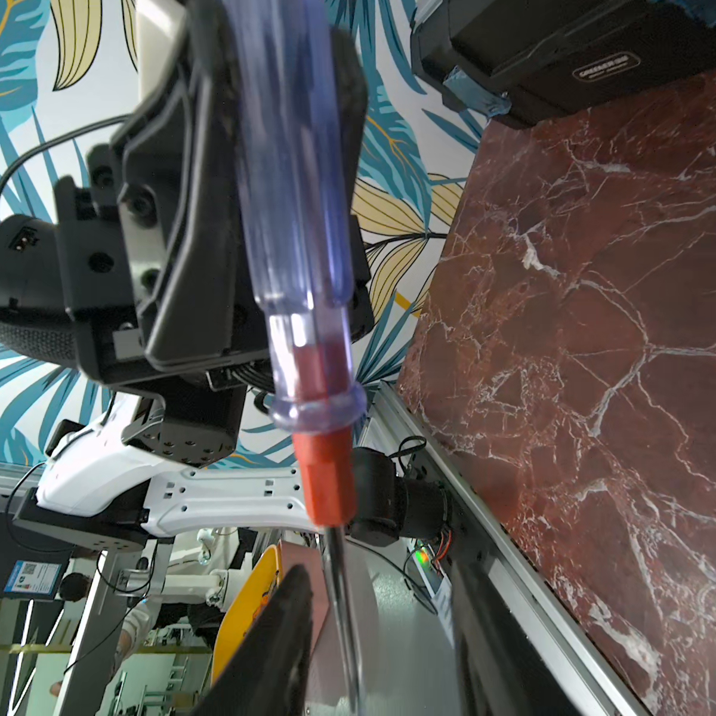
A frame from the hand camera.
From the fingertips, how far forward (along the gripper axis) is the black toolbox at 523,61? Roughly 375 mm ahead of the tips.
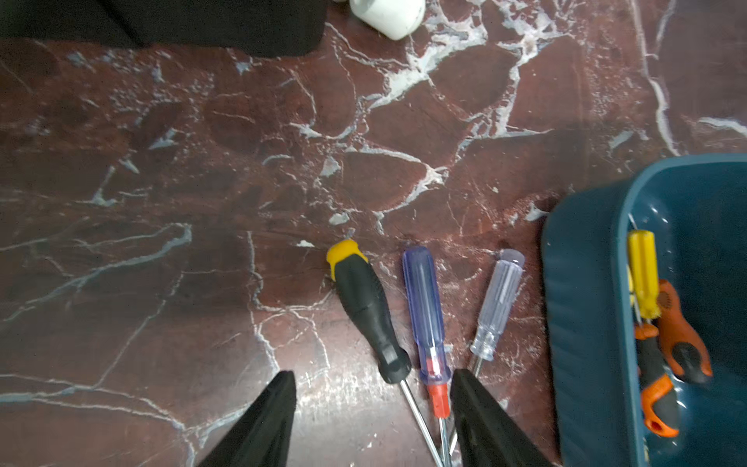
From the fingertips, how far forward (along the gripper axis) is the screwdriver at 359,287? Roughly 56 mm ahead of the tips.
